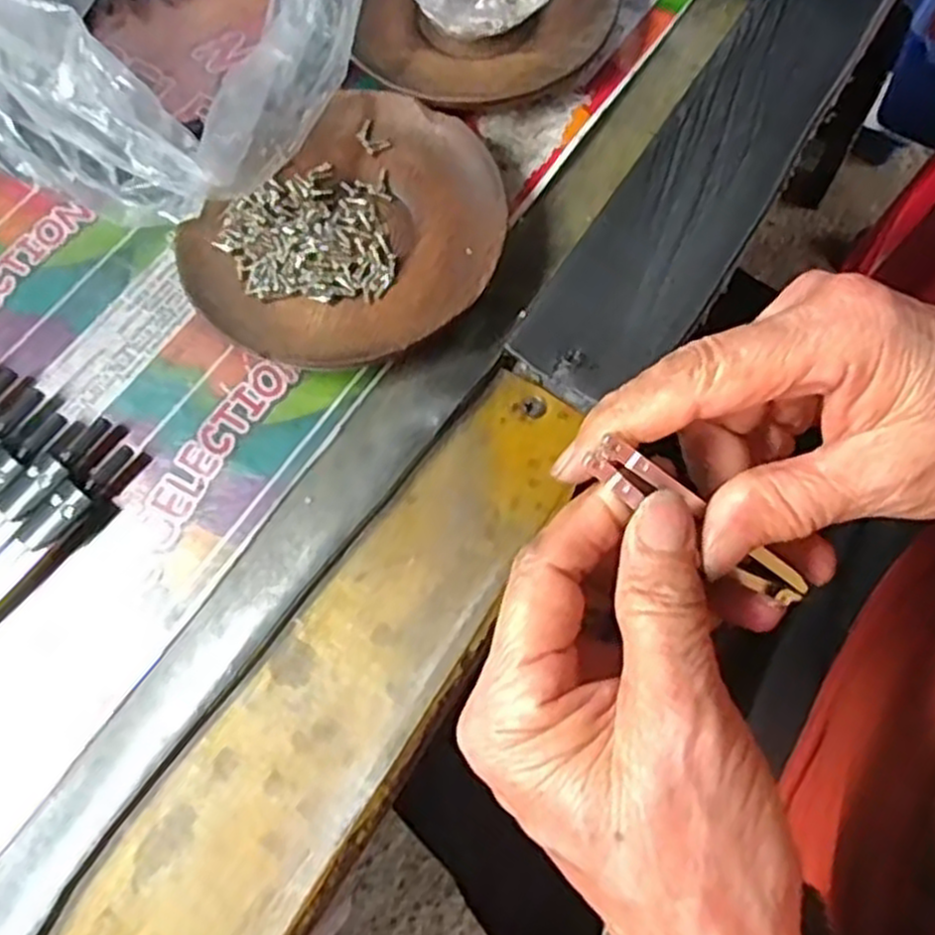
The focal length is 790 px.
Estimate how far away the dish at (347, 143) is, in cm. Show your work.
Edges: (234, 343), (479, 136)
Actual size ≈ 11.6 cm
Size in the image = √((479 - 234)² + (343 - 136)²) = 321 px
Depth = focal length × actual size / size in the image = 790 × 11.6 / 321 = 28.5 cm
